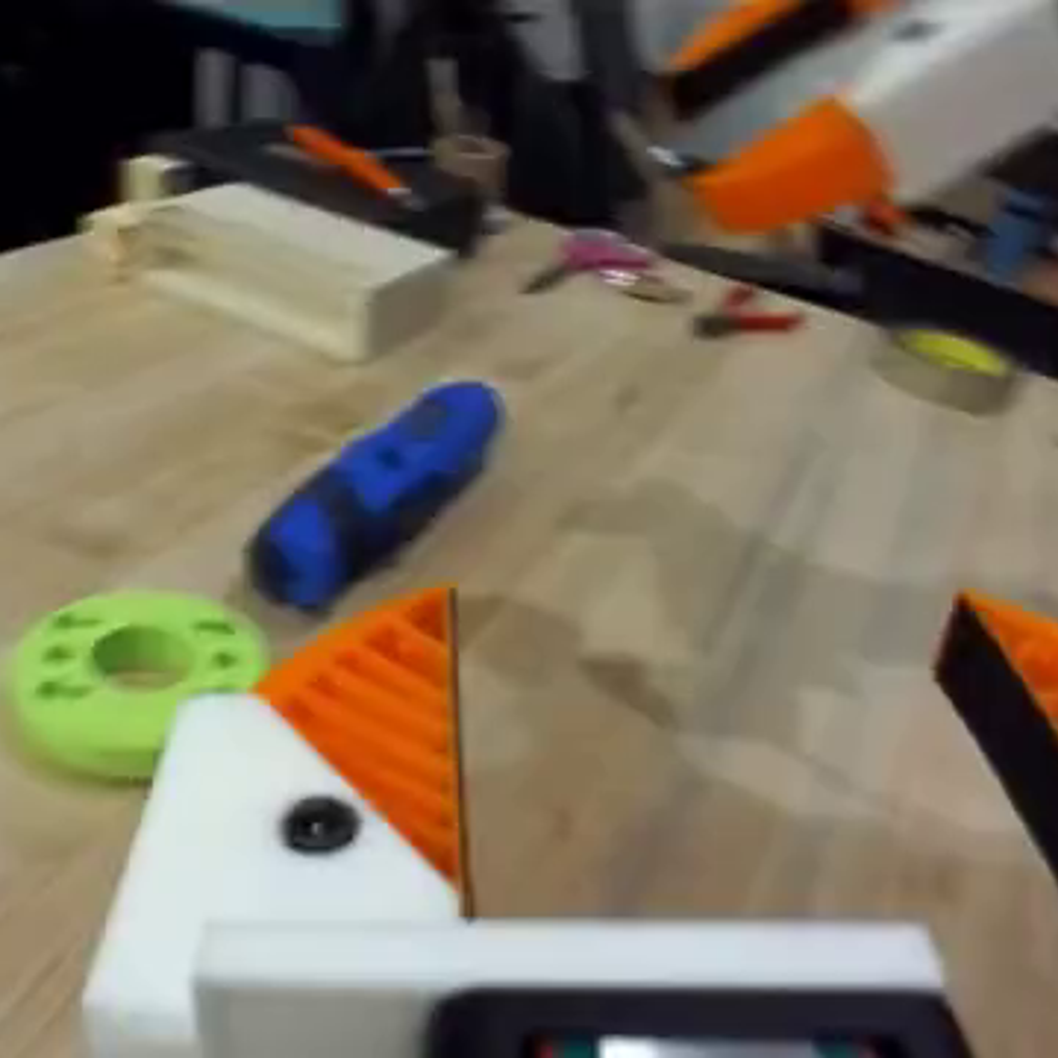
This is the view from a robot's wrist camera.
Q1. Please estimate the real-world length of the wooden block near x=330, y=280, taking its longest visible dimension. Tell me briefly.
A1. 212 millimetres.

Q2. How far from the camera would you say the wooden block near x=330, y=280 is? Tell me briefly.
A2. Estimated at 679 millimetres.

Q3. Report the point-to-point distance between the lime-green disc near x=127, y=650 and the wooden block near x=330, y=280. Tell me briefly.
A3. I get 351 millimetres.

